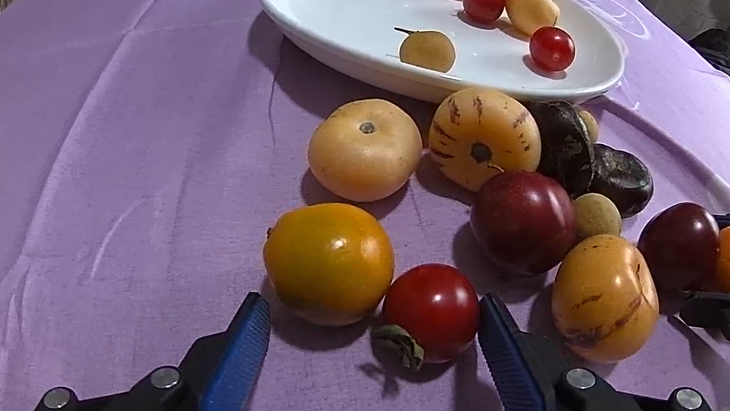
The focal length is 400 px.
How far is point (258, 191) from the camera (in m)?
0.164
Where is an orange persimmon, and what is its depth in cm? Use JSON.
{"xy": [328, 263], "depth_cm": 11.0}
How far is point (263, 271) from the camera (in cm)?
14.0
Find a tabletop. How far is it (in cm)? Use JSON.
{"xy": [48, 156], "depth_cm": 16.3}
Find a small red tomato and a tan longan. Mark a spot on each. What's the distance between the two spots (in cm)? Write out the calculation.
Small red tomato: pixel (430, 312), depth ≈ 10.9 cm
Tan longan: pixel (428, 49), depth ≈ 19.8 cm
Offset across the image ≈ 11.0 cm
Depth offset = 19.8 - 10.9 = 8.9 cm
Distance = sqrt(offset across the image^2 + depth offset^2) = sqrt(11.0^2 + 8.9^2) = 14.1 cm
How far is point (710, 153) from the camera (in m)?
0.234
